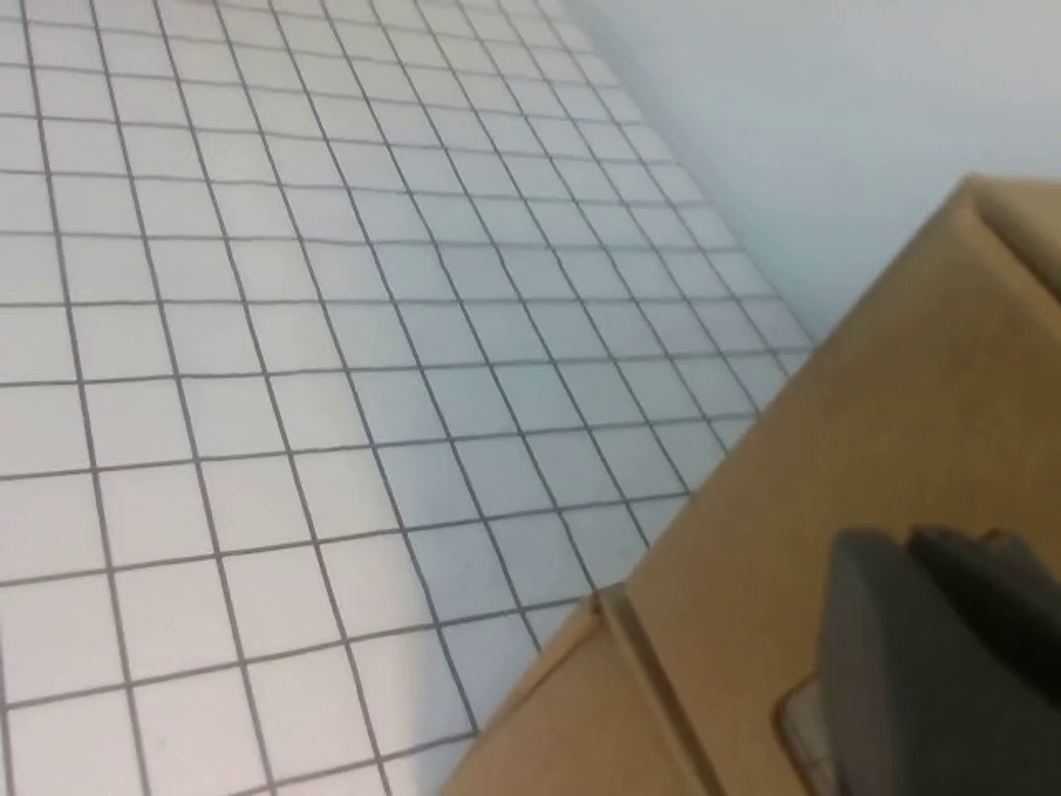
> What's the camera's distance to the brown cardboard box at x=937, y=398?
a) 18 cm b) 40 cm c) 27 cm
a
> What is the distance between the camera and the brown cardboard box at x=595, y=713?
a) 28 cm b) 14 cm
a
